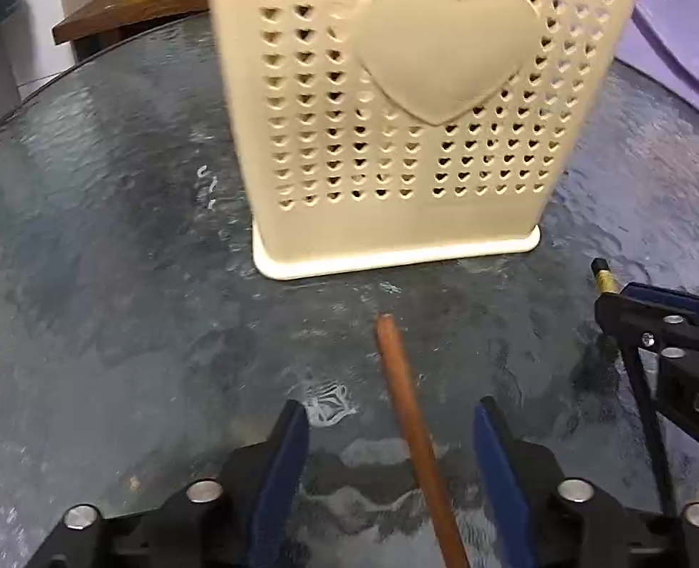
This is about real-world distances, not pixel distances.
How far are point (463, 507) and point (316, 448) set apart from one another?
0.175 feet

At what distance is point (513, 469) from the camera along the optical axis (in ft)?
0.268

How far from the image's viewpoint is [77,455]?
0.135 metres

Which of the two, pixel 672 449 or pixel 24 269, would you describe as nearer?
pixel 672 449

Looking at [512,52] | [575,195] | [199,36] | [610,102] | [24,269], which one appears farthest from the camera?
[199,36]

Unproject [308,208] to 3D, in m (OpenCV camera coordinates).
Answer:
(-0.015, -0.028, 0.162)

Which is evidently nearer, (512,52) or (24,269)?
(512,52)

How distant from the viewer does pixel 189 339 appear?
0.169 meters

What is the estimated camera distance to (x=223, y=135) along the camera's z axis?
26.5cm

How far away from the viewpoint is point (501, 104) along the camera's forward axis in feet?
0.440

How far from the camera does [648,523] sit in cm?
6.2

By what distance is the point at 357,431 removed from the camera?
14.6 cm

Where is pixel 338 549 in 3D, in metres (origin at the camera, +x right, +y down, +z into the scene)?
(-0.005, 0.083, 0.120)

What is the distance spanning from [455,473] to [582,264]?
0.125 meters

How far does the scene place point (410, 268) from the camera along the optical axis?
0.192 metres

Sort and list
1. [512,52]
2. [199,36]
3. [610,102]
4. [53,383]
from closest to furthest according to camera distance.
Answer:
1. [512,52]
2. [53,383]
3. [610,102]
4. [199,36]

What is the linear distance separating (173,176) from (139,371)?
12.6cm

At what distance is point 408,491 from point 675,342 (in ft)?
0.331

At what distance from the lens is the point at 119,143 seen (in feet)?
0.872

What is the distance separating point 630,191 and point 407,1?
21.7 cm

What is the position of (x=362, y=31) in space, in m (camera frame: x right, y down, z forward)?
(0.002, -0.070, 0.108)

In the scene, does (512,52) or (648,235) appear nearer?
(512,52)

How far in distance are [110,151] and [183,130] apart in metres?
0.054
